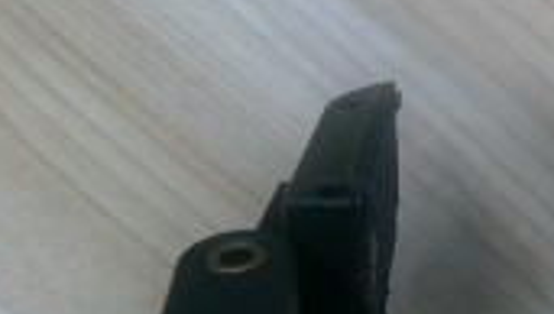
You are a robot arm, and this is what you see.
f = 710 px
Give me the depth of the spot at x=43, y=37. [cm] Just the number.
13.6
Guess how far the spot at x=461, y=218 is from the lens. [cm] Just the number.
12.1
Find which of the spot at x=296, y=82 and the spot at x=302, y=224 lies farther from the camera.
spot at x=296, y=82
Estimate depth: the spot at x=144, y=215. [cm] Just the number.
12.4
